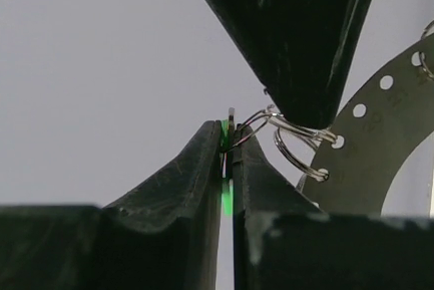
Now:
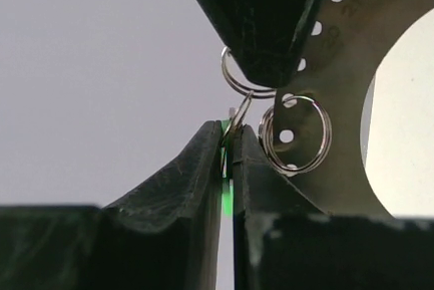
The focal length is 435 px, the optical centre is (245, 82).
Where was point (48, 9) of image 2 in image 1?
[119, 49]
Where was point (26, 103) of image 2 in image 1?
[97, 136]
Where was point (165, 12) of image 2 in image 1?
[226, 50]
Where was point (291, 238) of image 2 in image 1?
on the gripper
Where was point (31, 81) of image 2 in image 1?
[102, 115]
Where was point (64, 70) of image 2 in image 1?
[132, 105]
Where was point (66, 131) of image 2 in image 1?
[133, 163]
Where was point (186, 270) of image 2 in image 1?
on the gripper
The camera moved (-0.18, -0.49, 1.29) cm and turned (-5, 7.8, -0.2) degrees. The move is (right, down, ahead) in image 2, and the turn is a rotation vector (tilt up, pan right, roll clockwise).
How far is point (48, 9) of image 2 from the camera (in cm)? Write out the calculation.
Match in image 1: (119, 49)
Lens distortion: small
Without the rotation = (119, 49) rotated by (5, -7.8, 0.2) degrees = (50, 7)
Disparity in x = 50 − 48 = 2 px, too small to triangulate
Depth ≈ 54.2 cm
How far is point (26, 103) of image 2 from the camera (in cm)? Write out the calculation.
Match in image 1: (97, 136)
Lens distortion: small
Without the rotation = (97, 136) rotated by (5, -7.8, 0.2) degrees = (28, 99)
Disparity in y = 99 − 103 = -4 px, too small to triangulate
Depth ≈ 53.9 cm
